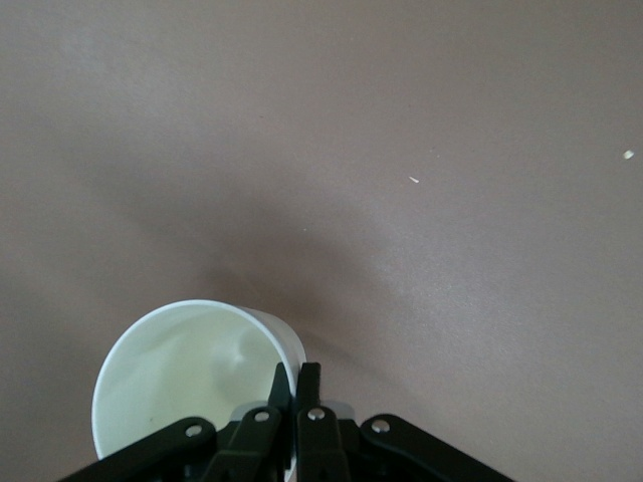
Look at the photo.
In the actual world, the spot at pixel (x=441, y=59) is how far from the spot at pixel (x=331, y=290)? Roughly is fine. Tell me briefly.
16 cm
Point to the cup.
(x=182, y=373)
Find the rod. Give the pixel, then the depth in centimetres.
I don't see the rod anywhere in the frame.
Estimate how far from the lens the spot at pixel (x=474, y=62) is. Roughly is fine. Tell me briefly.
Approximately 24 cm.
